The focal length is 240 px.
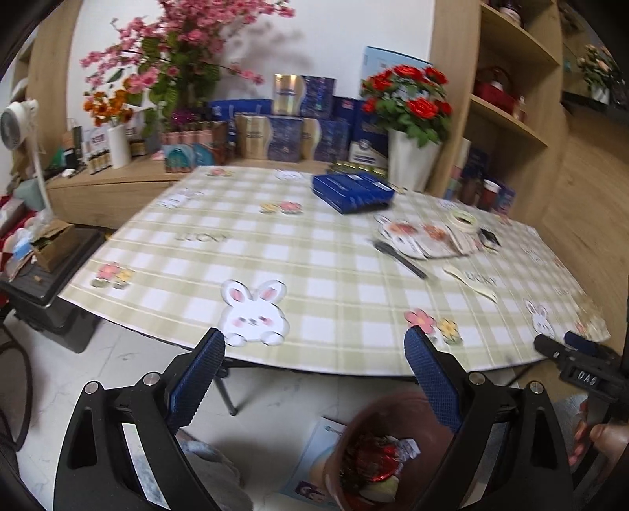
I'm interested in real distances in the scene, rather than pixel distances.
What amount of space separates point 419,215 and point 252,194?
381mm

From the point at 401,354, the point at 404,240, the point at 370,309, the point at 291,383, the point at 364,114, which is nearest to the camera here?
the point at 401,354

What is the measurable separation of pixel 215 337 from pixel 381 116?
77.8cm

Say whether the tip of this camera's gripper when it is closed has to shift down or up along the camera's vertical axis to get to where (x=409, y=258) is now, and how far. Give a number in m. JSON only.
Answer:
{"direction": "up", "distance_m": 0.040}

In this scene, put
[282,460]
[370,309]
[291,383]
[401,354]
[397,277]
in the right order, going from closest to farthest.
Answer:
[401,354] < [370,309] < [397,277] < [282,460] < [291,383]

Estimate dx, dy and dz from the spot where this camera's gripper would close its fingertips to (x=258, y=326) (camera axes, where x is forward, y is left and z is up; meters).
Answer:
(0.113, 0.057, -0.033)

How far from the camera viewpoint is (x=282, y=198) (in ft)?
1.616

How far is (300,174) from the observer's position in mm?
630

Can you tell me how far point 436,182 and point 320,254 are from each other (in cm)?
58.8

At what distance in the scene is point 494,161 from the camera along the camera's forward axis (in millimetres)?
838

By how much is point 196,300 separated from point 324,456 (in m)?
0.484

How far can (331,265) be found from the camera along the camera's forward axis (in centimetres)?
33.7

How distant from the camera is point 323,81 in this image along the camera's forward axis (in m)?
0.663

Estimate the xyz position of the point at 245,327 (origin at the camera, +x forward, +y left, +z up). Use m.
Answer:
(0.240, 0.070, -0.069)

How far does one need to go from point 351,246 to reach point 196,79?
0.979 m

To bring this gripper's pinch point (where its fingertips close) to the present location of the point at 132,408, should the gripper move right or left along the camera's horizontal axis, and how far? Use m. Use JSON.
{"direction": "left", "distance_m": 0.054}

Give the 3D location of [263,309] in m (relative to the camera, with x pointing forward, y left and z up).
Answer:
(0.263, 0.055, -0.053)

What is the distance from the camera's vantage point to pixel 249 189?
0.520 meters

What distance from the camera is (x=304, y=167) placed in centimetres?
78.2

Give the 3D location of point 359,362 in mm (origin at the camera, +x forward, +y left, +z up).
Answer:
(223, -46, -100)

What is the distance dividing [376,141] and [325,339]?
0.853 metres

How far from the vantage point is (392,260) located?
1.200 ft

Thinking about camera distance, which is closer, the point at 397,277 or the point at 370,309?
the point at 370,309

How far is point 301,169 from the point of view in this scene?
2.506ft

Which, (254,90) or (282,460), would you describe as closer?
(282,460)

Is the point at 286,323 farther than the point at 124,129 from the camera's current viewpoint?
No

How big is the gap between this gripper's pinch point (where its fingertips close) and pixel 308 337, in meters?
0.119
